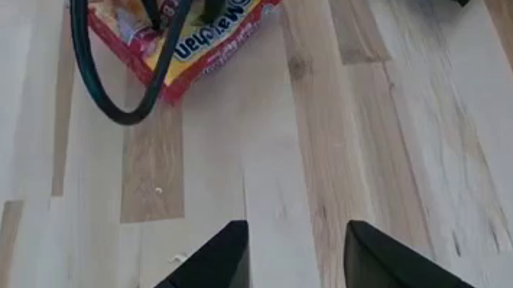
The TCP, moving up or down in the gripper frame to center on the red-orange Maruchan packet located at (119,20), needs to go 3.1cm up.
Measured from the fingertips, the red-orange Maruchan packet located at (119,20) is 30.2cm away.
